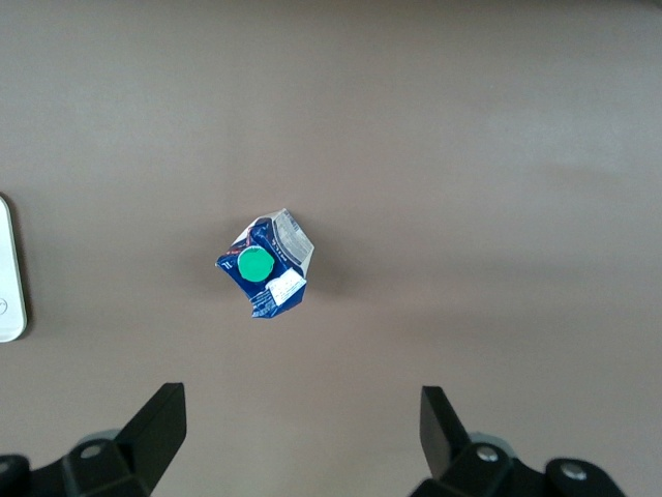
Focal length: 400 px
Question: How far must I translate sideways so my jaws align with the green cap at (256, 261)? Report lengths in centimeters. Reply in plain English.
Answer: The off-center distance of the green cap at (256, 261) from the gripper centerline is 5.9 cm to the left.

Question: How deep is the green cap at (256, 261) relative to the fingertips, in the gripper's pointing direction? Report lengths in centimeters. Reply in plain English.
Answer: In the gripper's forward direction, the gap from the tips to the green cap at (256, 261) measures 21.5 cm.

